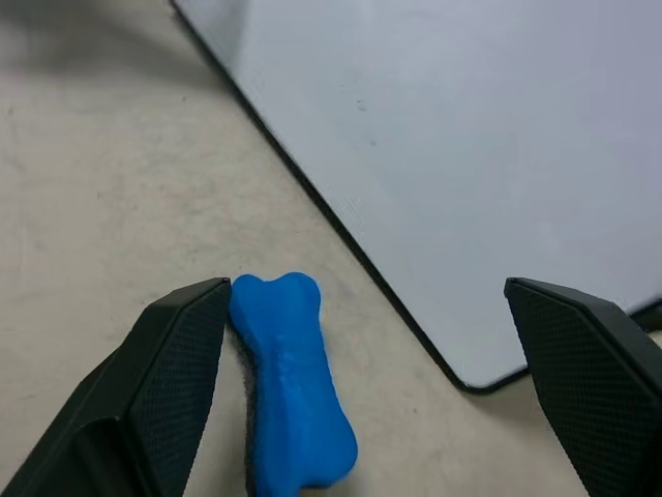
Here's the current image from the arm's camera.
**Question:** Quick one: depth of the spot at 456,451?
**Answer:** approximately 17.4 cm

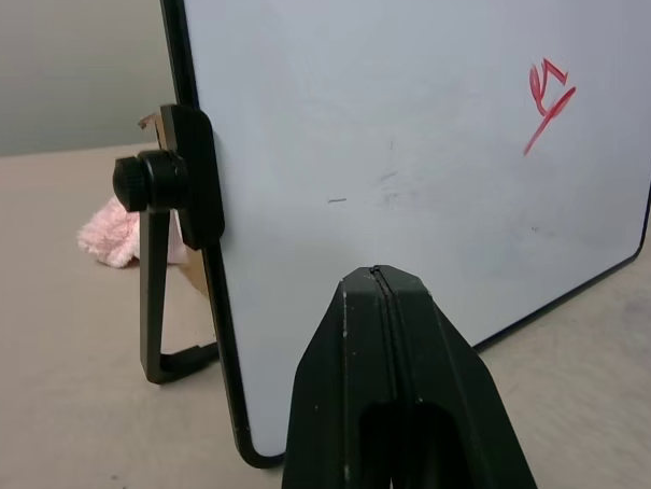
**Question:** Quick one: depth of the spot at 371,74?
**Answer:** approximately 13.3 cm

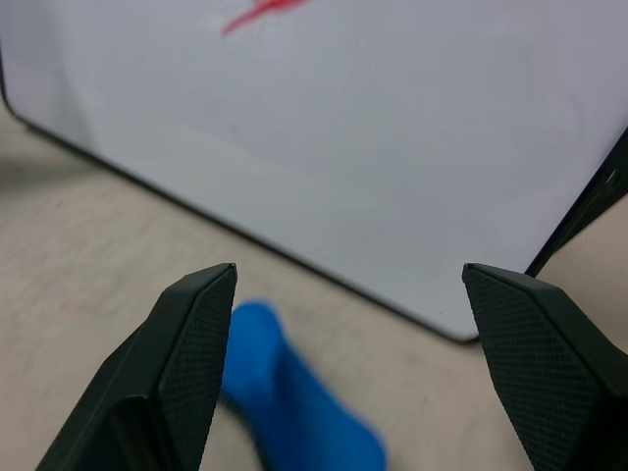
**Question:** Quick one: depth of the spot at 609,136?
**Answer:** approximately 12.5 cm

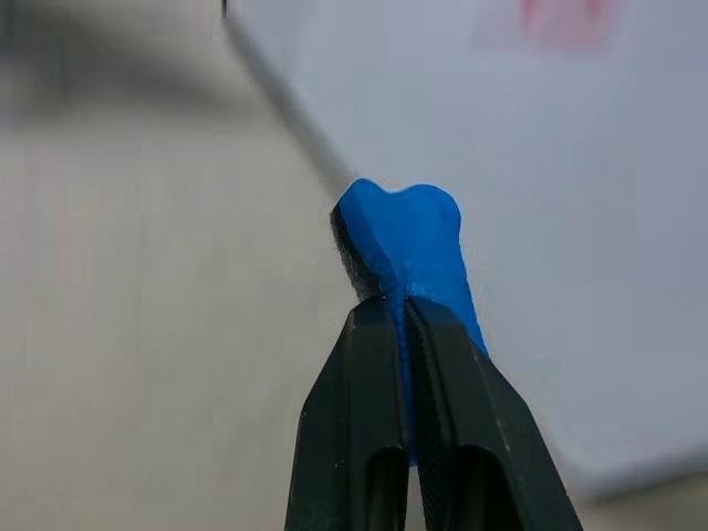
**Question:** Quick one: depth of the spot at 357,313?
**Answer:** approximately 8.6 cm

